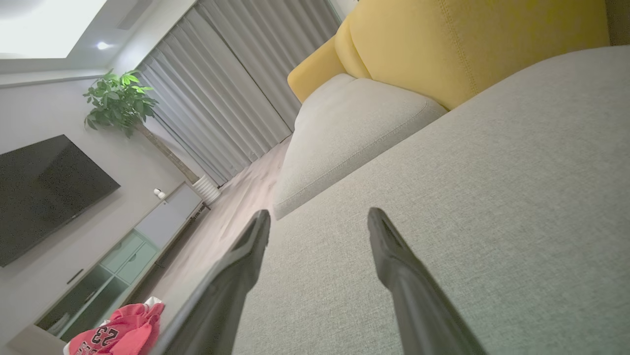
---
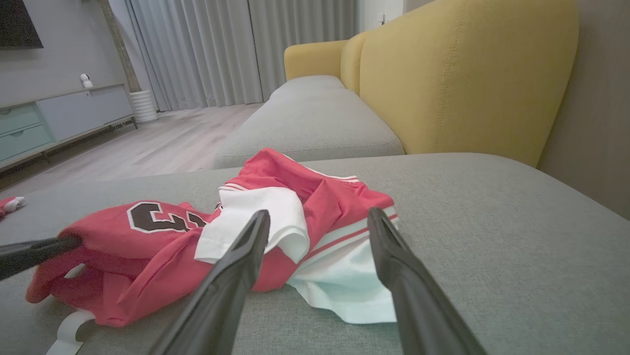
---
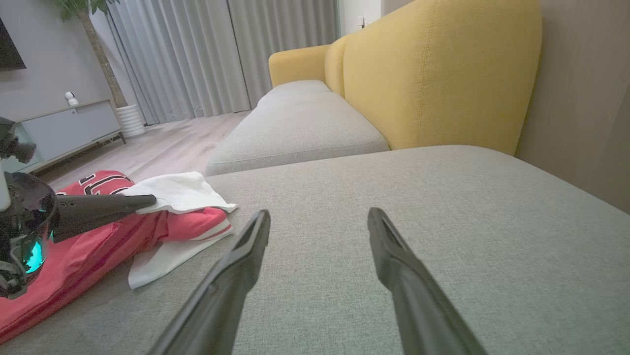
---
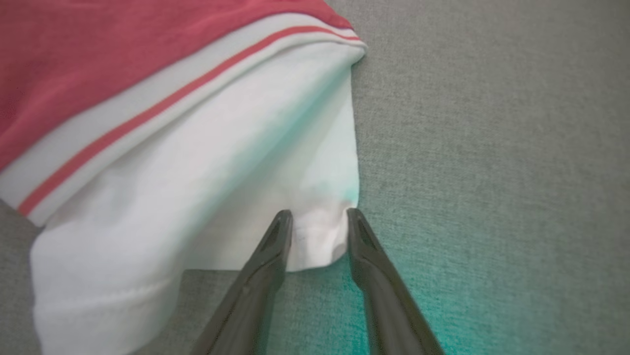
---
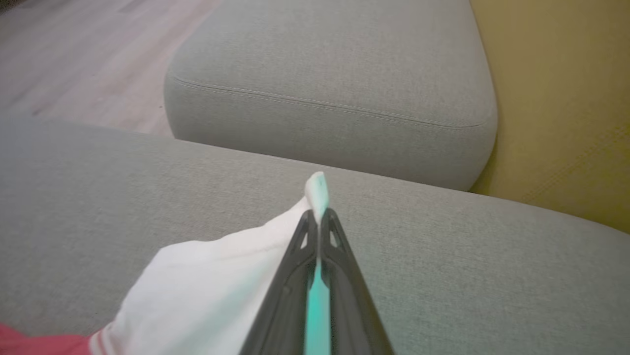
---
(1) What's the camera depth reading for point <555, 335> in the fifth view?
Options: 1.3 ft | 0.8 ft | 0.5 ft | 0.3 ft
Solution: 0.5 ft
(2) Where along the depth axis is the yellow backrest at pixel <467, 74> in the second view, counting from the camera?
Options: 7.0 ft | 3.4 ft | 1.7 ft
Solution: 1.7 ft
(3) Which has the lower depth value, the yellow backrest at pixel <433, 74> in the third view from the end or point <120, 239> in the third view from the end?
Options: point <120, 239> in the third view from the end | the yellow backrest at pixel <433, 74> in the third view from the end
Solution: point <120, 239> in the third view from the end
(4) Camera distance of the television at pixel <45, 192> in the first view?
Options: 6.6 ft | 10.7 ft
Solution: 6.6 ft
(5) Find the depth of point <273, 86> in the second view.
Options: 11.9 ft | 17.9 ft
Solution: 11.9 ft
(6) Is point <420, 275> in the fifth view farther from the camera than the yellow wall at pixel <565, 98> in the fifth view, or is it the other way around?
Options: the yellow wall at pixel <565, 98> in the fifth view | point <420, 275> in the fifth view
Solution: the yellow wall at pixel <565, 98> in the fifth view
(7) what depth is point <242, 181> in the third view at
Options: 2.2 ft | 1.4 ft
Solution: 1.4 ft
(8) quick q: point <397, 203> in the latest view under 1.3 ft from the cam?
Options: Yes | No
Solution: Yes
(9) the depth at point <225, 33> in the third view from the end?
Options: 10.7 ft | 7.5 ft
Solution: 10.7 ft
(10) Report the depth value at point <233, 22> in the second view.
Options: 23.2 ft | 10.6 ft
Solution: 10.6 ft
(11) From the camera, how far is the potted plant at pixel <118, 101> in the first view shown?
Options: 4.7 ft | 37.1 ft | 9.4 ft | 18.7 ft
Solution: 9.4 ft
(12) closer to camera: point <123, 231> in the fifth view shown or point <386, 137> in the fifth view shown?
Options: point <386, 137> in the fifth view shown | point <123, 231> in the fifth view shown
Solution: point <123, 231> in the fifth view shown
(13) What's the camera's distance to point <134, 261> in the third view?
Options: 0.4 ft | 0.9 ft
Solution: 0.9 ft
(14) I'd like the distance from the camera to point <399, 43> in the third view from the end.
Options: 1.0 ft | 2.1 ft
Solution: 2.1 ft
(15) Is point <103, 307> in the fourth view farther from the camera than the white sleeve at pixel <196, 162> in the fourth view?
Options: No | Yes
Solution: No
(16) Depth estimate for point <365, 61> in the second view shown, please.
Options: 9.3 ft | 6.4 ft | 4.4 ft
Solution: 4.4 ft
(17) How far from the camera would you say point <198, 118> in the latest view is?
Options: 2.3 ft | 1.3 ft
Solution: 1.3 ft
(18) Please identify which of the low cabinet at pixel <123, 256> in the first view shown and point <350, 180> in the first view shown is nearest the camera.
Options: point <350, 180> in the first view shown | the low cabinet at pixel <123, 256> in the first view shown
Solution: point <350, 180> in the first view shown
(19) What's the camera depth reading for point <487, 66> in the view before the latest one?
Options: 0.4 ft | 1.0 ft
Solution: 0.4 ft
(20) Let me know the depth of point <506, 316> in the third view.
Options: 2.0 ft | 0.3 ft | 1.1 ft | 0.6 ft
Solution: 0.6 ft
